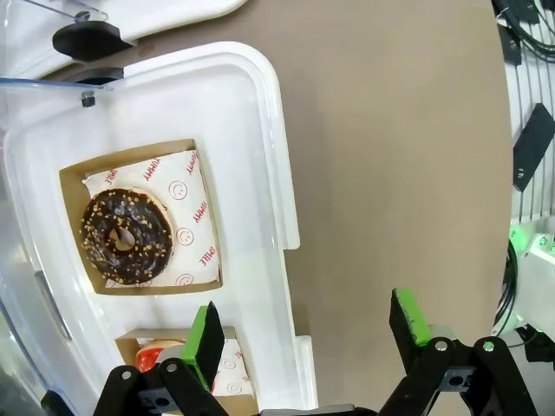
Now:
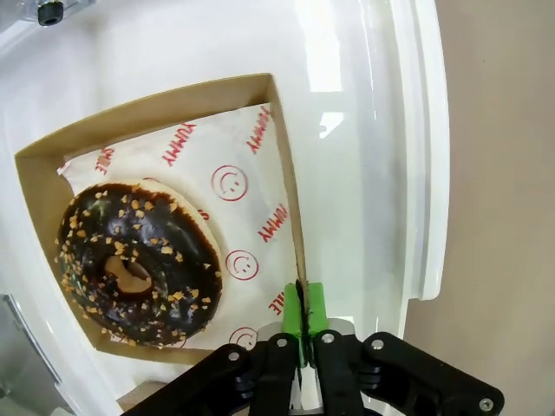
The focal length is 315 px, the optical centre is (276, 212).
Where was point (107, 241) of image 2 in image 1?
[114, 217]
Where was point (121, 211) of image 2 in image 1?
[122, 202]
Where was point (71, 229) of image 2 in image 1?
[93, 211]
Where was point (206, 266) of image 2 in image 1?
[164, 231]
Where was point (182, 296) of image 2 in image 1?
[151, 248]
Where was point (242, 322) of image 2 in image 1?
[184, 271]
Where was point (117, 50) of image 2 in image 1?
[121, 117]
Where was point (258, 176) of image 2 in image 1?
[192, 186]
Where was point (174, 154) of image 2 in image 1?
[149, 174]
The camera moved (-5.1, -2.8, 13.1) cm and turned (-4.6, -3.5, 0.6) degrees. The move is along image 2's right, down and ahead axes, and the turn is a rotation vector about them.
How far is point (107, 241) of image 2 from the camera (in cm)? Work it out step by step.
Same point in image 1: (114, 217)
Lens distortion: too large to triangulate
Depth by eye ≈ 13.0 cm
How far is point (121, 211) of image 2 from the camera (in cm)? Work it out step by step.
Same point in image 1: (122, 202)
Lens distortion: too large to triangulate
Depth by eye ≈ 12.9 cm
